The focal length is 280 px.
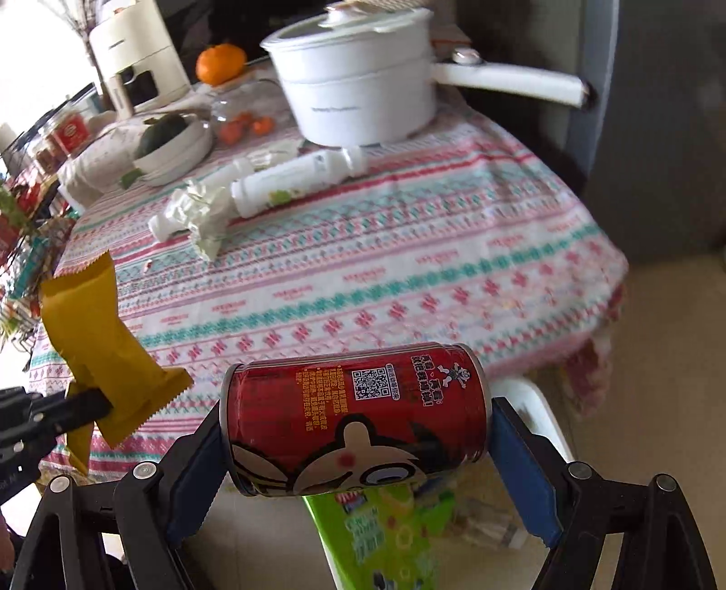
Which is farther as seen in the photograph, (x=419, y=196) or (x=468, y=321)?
(x=419, y=196)

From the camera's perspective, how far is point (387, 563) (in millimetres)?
203

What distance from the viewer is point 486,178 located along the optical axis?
30.6 centimetres

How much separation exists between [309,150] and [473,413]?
0.413 m

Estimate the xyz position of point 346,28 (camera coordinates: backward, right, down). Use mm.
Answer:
(-260, -18, -303)

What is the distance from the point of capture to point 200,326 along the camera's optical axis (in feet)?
0.877

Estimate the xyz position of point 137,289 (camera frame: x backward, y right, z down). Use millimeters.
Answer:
(-315, -269, -15)

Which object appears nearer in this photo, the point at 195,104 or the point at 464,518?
the point at 464,518

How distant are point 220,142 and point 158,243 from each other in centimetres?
25.9

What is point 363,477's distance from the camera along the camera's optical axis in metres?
0.090

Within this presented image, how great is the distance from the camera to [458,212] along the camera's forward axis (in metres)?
0.291

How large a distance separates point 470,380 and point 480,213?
0.233m

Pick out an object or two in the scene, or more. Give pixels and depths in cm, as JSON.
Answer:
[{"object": "green packet", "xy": [380, 530], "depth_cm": 21.9}, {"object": "red drink can", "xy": [354, 418], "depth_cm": 8.9}, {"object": "bin", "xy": [536, 409], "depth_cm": 23.4}]

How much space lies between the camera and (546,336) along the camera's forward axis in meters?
0.220

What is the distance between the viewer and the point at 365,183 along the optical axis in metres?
0.335

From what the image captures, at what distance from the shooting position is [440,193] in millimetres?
307

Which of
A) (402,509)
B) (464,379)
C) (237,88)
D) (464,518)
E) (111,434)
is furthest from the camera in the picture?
(237,88)

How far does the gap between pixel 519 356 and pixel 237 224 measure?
314mm
